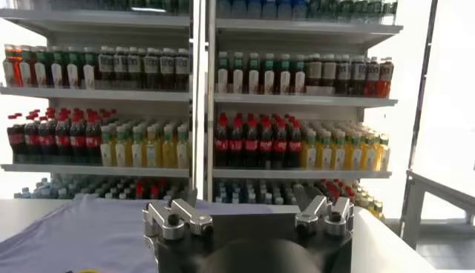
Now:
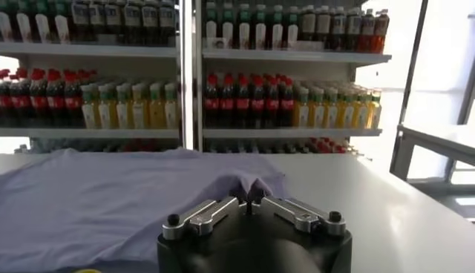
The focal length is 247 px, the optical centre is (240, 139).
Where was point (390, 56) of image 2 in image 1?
[396, 101]
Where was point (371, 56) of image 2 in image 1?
[378, 100]
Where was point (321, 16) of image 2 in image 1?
[327, 64]
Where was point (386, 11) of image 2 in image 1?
[390, 58]
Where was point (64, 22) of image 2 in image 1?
[91, 70]
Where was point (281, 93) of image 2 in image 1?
[289, 135]
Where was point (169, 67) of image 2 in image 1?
[183, 106]
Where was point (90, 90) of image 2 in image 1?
[108, 131]
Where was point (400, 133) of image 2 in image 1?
[410, 178]
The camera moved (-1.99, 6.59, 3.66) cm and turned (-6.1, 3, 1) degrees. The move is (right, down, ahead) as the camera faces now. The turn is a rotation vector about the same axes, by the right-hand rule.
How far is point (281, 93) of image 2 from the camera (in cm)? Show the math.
In image 1: (289, 135)
Lens distortion: small
Without the rotation = (289, 135) rotated by (6.1, -3, -1) degrees = (276, 108)
Shift in y = 108 - 93 = 15 px
Pixels from centre = 108 - 139 = -31 px
Depth = (focal length · move down - pixels from centre · move ahead) / shift = (247 · 6.59 - (-31) · 3.66) / 15 = (1627.73 - (-113.46)) / 15 = 1741.19 / 15 = 116.1 cm
